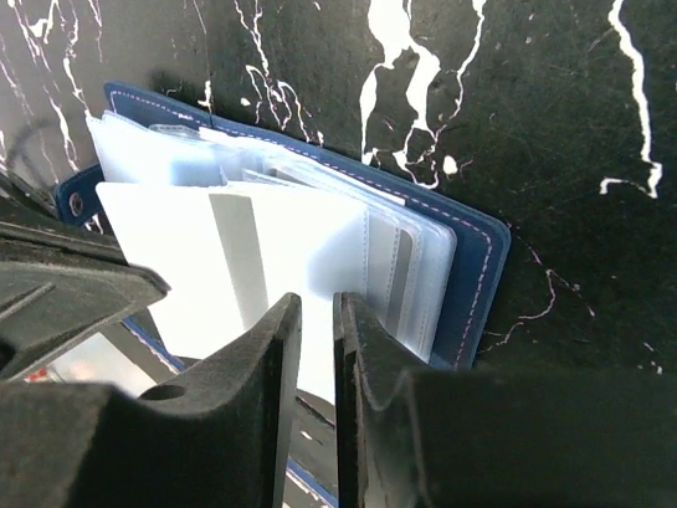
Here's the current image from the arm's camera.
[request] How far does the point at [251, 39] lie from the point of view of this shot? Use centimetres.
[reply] Roughly 13.8 centimetres.
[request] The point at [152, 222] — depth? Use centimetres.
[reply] The camera is 15.2 centimetres from the point at [152, 222].
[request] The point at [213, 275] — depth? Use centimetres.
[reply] Estimated at 16.2 centimetres.
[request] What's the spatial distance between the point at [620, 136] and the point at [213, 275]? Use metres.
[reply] I'd say 0.122 metres.
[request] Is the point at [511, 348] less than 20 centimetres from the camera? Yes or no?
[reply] Yes
